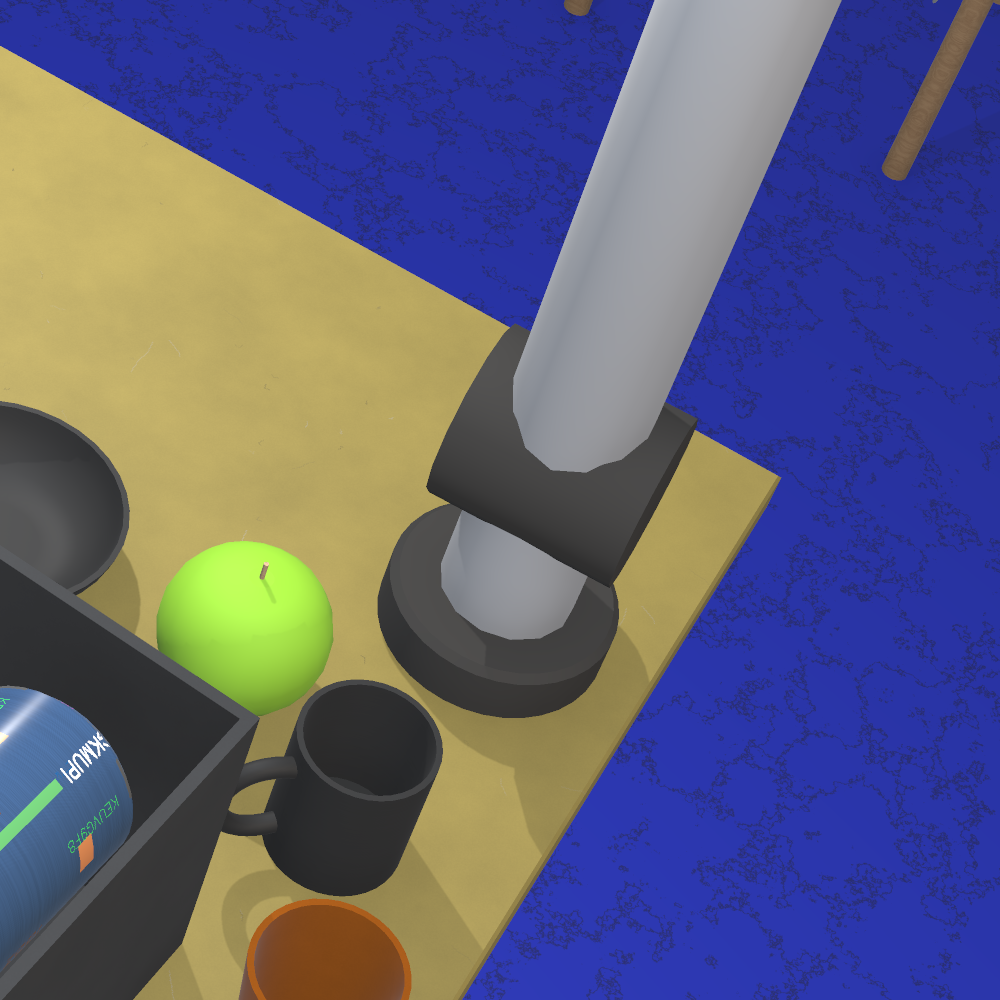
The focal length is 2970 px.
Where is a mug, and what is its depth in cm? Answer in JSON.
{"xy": [334, 818], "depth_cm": 133.4}
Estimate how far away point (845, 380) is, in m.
2.886
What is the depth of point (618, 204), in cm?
124.6
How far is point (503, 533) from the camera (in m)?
1.414
